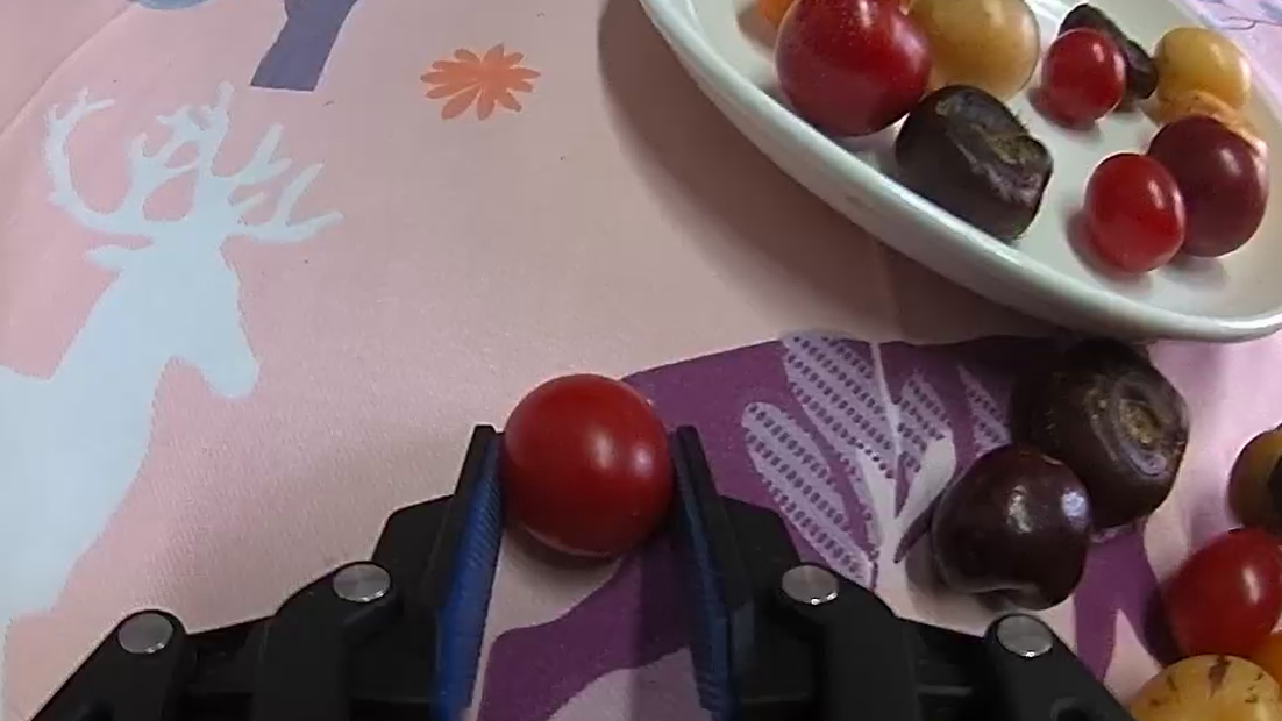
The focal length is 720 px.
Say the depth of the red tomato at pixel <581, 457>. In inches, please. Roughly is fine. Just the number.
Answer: 4
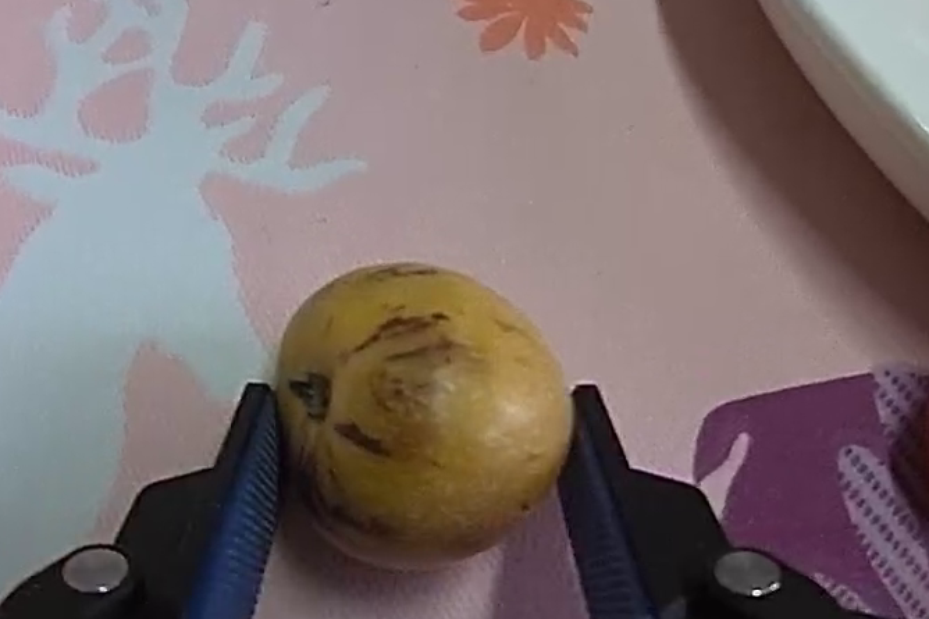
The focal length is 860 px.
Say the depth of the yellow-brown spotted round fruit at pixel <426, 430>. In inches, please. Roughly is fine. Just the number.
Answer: 4
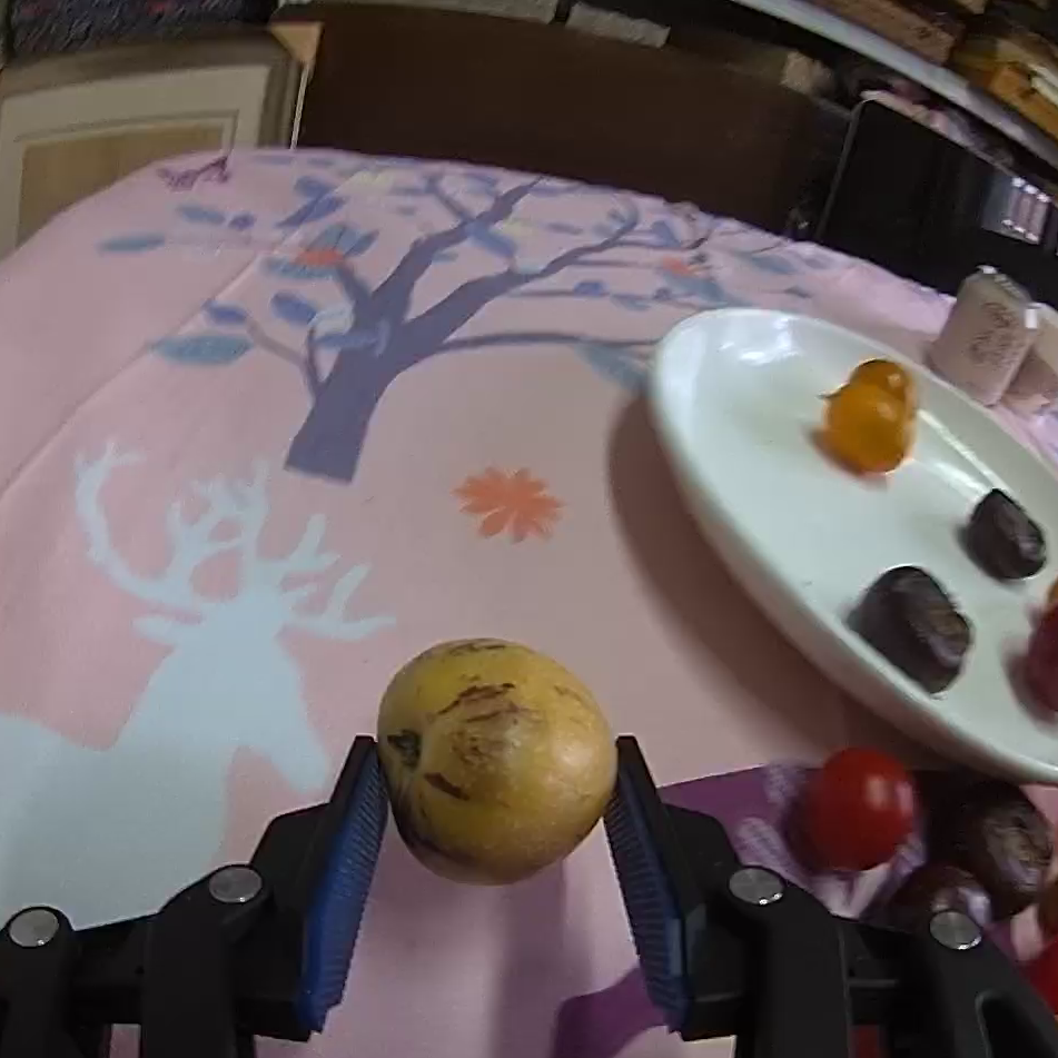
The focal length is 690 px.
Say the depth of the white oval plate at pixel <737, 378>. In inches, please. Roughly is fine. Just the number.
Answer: 11
